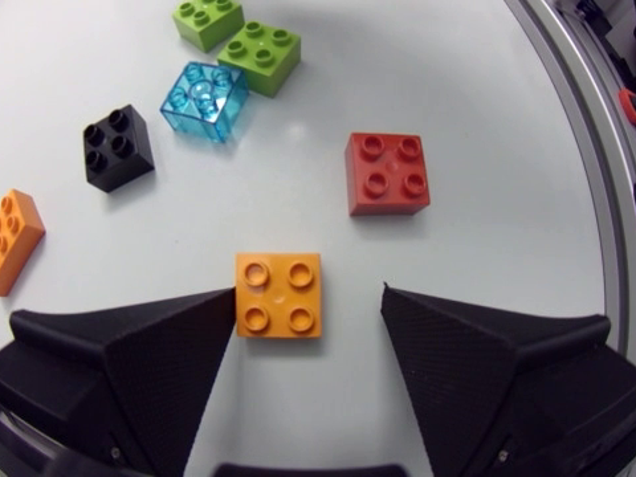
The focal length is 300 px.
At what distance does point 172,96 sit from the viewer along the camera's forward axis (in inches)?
4.52

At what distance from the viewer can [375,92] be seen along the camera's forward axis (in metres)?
0.143

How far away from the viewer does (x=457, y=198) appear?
13.8 cm

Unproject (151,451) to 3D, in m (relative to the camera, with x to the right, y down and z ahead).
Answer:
(-0.042, 0.056, 0.054)

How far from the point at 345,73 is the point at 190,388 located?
0.160 meters

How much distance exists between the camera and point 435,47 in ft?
0.500

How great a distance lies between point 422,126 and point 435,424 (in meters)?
0.135

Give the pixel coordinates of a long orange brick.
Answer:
[7, 239]

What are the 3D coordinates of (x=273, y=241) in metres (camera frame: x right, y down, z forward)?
(-0.019, 0.002, 0.129)

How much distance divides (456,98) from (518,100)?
0.182 ft

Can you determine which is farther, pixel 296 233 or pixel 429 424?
pixel 296 233

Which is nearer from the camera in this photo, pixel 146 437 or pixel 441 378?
pixel 146 437

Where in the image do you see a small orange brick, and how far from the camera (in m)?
(278,294), 0.107 m

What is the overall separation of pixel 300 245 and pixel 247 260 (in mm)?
29

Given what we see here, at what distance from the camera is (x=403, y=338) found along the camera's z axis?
10.4 cm

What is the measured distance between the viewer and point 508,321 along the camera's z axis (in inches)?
2.50

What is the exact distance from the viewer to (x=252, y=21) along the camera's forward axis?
12.1 cm

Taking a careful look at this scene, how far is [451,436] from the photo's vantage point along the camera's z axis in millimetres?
66

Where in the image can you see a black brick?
(115, 146)

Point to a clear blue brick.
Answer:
[203,101]

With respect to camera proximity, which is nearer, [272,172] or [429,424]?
[429,424]

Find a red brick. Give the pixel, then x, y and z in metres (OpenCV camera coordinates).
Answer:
(387, 172), at (0.028, -0.026, 0.117)
